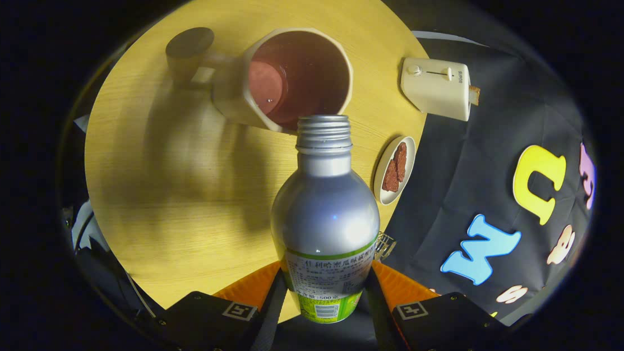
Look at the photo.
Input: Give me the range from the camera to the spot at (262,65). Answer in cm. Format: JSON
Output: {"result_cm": 16.1}
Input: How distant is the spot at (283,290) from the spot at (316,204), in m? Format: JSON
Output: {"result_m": 0.093}
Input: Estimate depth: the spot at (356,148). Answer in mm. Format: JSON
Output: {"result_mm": 349}
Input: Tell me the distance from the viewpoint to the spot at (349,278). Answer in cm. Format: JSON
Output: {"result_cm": 8.9}
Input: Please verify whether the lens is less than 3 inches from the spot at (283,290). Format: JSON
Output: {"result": false}
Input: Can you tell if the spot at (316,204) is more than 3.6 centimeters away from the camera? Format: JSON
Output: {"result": true}
